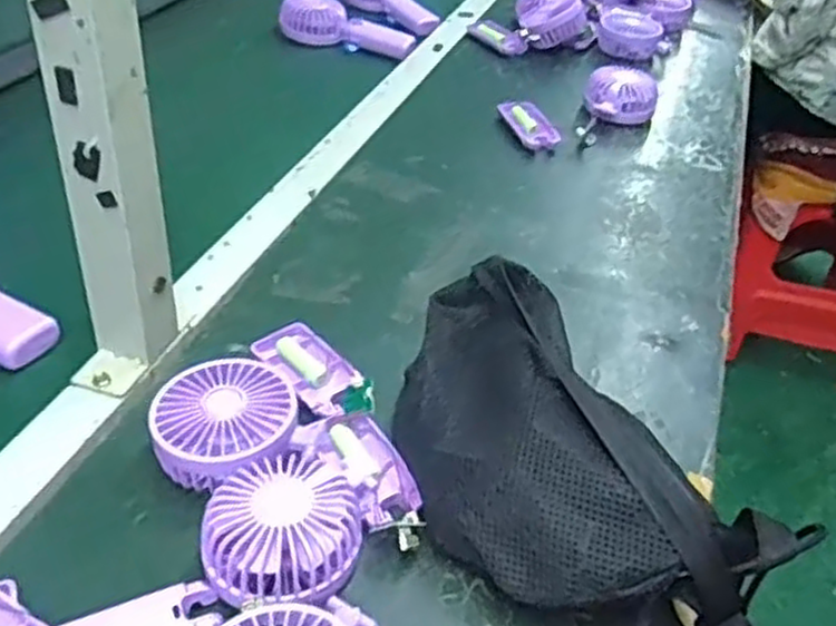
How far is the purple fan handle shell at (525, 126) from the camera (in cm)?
96.6
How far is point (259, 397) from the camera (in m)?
0.547
